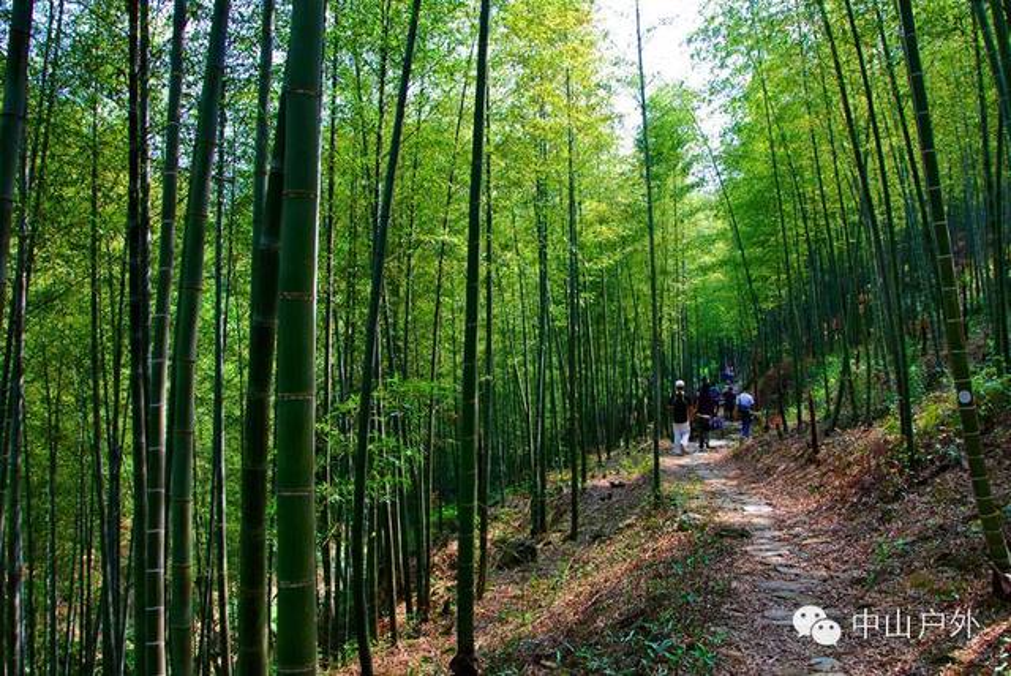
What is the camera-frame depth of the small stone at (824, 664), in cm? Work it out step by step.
Edge pixels: (809, 666), (841, 666)
True size across the line of sight ≈ 17.8 cm
Apparent size = 841 - 809 = 32 px
Focal length ≈ 680 px
Depth = focal length · true size / apparent size = 680 · 17.8 / 32 = 378.2 cm
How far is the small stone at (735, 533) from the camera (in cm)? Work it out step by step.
Edge pixels: (714, 531), (751, 534)
True size across the line of sight ≈ 34.8 cm
Apparent size = √((751 - 714)² + (534 - 531)²) = 37 px
Depth = focal length · true size / apparent size = 680 · 34.8 / 37 = 639.6 cm
